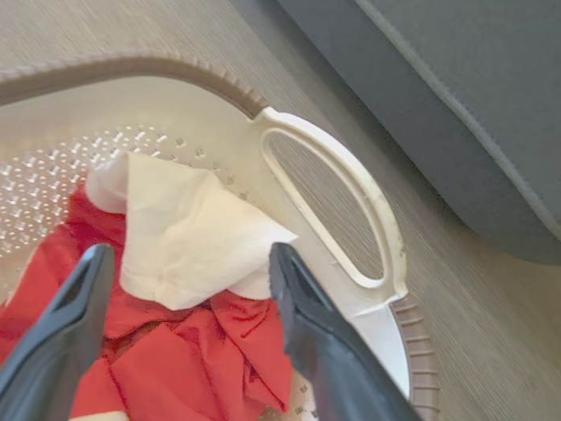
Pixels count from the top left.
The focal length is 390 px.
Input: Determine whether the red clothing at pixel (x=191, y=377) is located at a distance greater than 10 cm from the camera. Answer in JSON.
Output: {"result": true}
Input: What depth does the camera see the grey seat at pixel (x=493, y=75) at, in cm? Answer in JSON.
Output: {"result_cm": 32.7}
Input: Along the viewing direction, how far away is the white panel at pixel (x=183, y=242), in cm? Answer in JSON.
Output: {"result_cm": 20.9}
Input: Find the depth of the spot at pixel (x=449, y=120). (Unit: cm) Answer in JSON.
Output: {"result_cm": 36.3}
